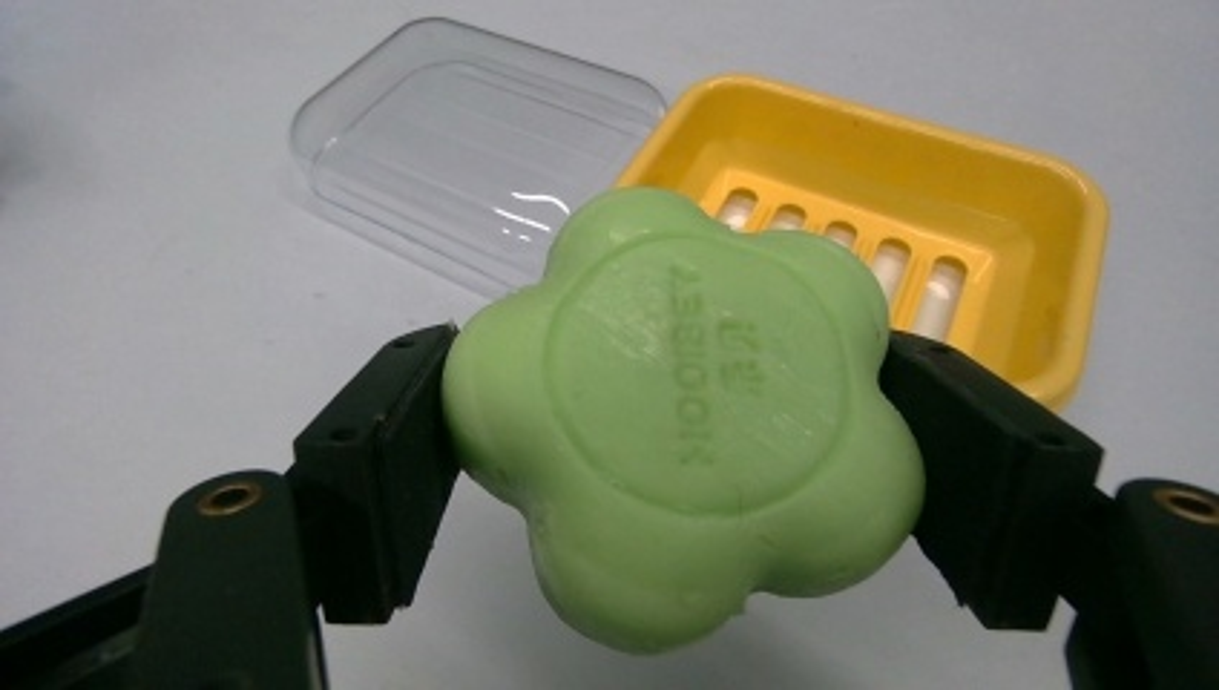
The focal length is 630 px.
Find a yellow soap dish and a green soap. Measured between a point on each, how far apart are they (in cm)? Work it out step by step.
Yellow soap dish: pixel (970, 217), depth ≈ 19.9 cm
Green soap: pixel (674, 421), depth ≈ 7.0 cm
Offset in the image plane ≈ 11.9 cm
Depth offset = 19.9 - 7.0 = 12.9 cm
Distance = √(offset in the image plane² + depth offset²) = √(11.9² + 12.9²) = 17.6 cm
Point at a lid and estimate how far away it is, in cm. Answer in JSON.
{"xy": [472, 130], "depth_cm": 25.6}
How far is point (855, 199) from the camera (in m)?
0.211
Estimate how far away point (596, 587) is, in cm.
6.6
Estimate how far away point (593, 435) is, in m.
0.069
